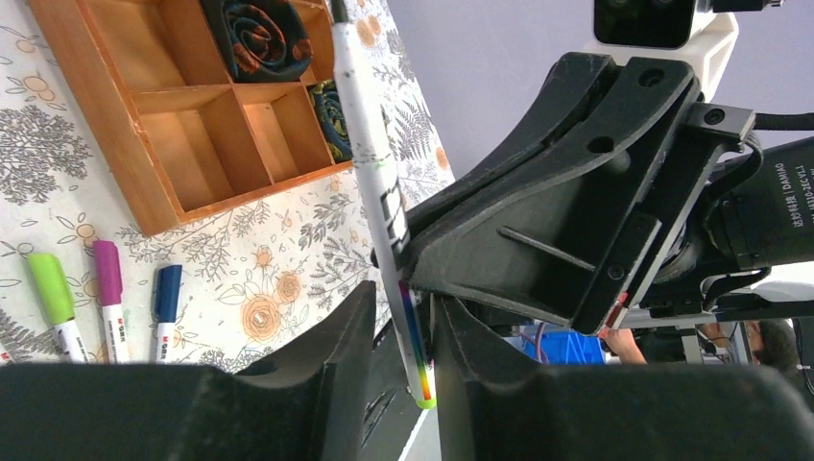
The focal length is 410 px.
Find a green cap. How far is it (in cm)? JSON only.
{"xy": [46, 268], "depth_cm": 23.6}
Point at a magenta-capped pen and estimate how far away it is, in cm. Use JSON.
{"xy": [106, 252], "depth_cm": 26.2}
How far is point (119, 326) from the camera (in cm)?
26.0
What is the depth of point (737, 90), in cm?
62.8
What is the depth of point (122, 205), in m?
0.285
